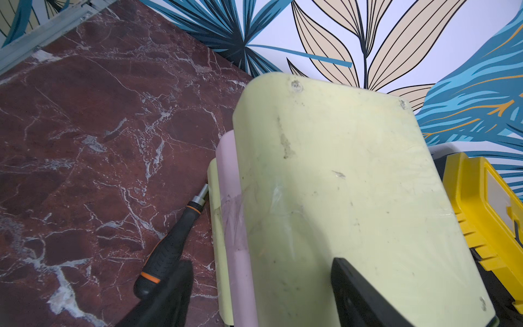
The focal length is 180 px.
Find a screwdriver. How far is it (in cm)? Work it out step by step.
Location: (166, 254)
Edge pixels: (165, 235), (183, 248)
Span in the image = √((183 - 165)² + (248 - 235)²) = 22 px
True span ≈ 2.8 cm
Distance = focal length · true span / span in the image = 180 · 2.8 / 22 = 22.9 cm
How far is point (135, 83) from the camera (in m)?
0.32
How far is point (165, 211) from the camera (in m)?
0.28
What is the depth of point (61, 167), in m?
0.24
